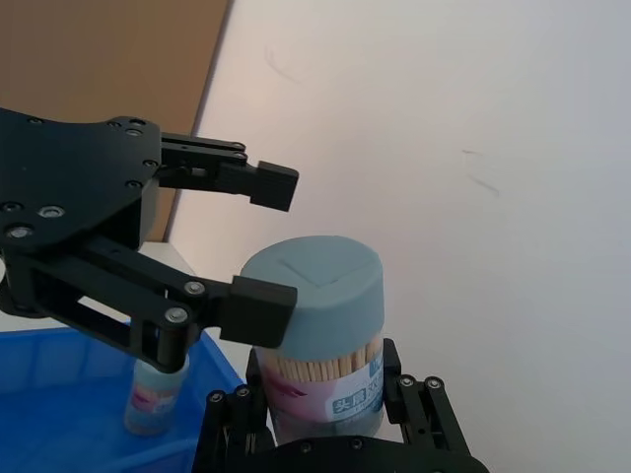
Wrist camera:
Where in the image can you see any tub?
<316, 295>
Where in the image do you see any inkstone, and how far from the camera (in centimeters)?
This photo doesn't show any inkstone.
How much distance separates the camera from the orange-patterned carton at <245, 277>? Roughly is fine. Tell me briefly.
This image doesn't seem to have an orange-patterned carton in it.
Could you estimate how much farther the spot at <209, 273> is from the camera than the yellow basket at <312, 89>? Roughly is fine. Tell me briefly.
The camera can't see the yellow basket from here.
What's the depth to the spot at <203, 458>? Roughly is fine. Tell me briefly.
Somewhere near 11 cm.
